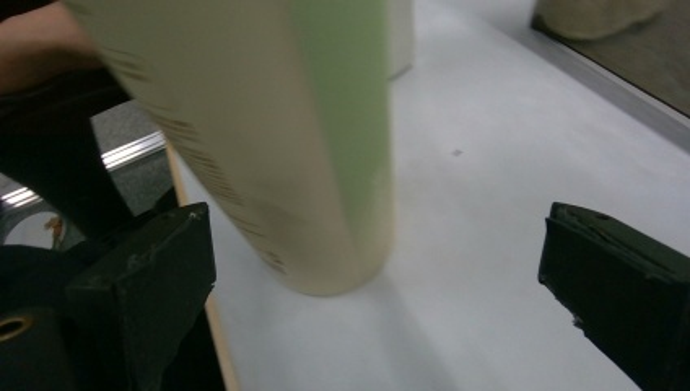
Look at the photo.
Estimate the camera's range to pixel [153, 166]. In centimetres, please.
around 104.9 centimetres

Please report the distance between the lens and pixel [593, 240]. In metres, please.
around 0.074 metres

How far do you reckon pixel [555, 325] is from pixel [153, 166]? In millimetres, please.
around 1116 millimetres

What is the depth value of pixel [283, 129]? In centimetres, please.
around 9.8 centimetres

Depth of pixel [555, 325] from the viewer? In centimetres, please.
around 16.8 centimetres

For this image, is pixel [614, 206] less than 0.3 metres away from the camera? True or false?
true

